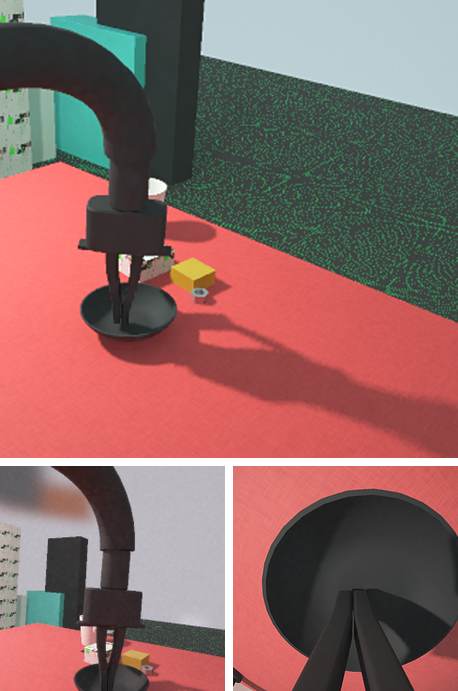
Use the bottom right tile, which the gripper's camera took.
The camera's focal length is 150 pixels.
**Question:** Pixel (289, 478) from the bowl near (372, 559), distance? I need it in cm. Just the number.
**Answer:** 8.6

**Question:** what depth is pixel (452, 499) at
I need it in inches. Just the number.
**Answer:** 3.1

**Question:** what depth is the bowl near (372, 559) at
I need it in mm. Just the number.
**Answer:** 101

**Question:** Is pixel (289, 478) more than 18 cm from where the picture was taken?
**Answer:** No

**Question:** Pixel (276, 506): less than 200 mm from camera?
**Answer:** Yes

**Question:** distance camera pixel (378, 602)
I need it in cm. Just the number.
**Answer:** 11.6

